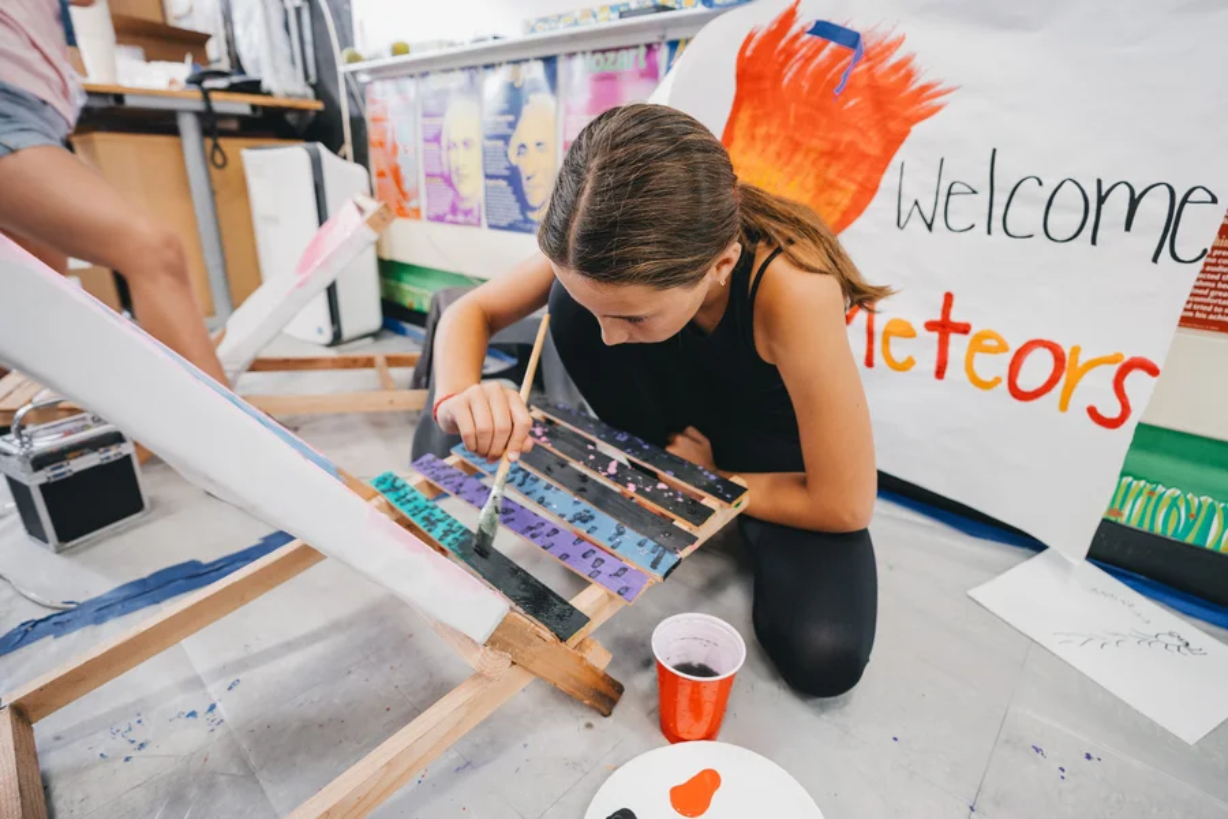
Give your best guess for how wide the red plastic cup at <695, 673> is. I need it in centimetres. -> From the image, the width of the red plastic cup at <695, 673> is estimated at 7.9 centimetres.
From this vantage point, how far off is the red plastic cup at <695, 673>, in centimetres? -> The camera sees the red plastic cup at <695, 673> at a depth of 75.1 centimetres.
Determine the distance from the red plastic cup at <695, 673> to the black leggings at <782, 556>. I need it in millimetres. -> The direct distance between the red plastic cup at <695, 673> and the black leggings at <782, 556> works out to 188 millimetres.
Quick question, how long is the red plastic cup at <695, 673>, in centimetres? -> Measured end to end, the red plastic cup at <695, 673> is approximately 13.1 centimetres.
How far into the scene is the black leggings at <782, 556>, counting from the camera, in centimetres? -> The z-distance from the camera to the black leggings at <782, 556> is 85.6 centimetres.
